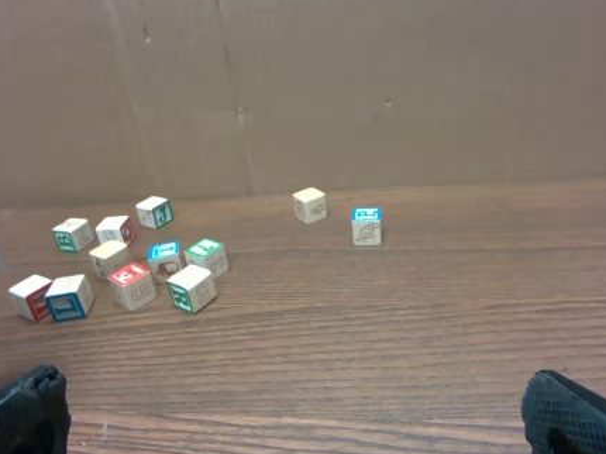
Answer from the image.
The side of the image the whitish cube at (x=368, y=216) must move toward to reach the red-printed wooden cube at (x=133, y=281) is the left.
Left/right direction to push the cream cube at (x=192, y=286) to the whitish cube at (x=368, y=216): right.
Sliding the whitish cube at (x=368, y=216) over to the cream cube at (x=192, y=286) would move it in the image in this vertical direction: down.
